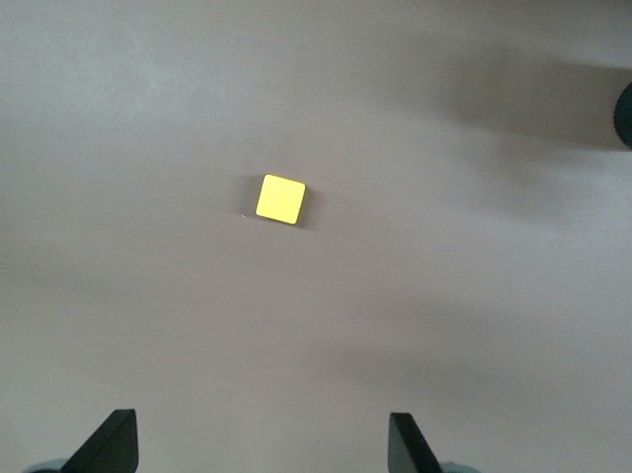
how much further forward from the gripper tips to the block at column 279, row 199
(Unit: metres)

0.366 m.

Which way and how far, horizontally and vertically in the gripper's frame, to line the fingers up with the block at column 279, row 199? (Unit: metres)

0.004 m to the left, then 0.099 m up.

